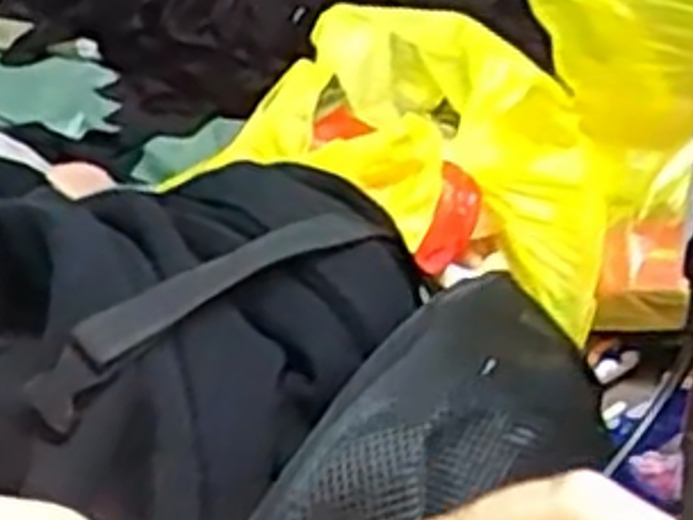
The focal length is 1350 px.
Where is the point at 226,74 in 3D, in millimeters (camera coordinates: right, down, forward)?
(-205, -319, 2341)

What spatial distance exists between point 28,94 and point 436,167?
6.123 feet

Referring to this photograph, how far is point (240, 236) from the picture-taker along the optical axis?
26.48 inches

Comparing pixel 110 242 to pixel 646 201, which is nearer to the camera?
pixel 110 242

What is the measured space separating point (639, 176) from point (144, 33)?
5.919 feet

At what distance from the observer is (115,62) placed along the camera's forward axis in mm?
2506

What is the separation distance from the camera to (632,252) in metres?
0.73

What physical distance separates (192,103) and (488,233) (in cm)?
164.8

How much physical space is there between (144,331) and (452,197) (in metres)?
0.22

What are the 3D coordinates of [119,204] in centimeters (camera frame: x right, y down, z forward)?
(-11.7, -2.9, 70.2)

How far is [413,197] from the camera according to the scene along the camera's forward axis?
75.3cm

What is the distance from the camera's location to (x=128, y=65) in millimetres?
2468

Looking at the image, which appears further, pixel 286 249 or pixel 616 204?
pixel 616 204

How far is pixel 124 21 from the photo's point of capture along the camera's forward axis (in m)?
2.50

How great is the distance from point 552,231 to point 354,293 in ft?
0.49

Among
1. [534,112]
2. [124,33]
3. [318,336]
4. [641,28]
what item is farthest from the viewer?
[124,33]

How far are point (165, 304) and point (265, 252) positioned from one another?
0.188 feet

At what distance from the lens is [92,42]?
258.0 centimetres

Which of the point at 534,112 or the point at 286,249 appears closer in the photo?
the point at 286,249

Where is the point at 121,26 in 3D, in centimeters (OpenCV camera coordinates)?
(-41.2, -42.9, 251.1)

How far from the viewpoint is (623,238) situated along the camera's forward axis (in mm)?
731

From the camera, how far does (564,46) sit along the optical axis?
0.81m

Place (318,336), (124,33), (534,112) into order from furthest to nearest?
1. (124,33)
2. (534,112)
3. (318,336)
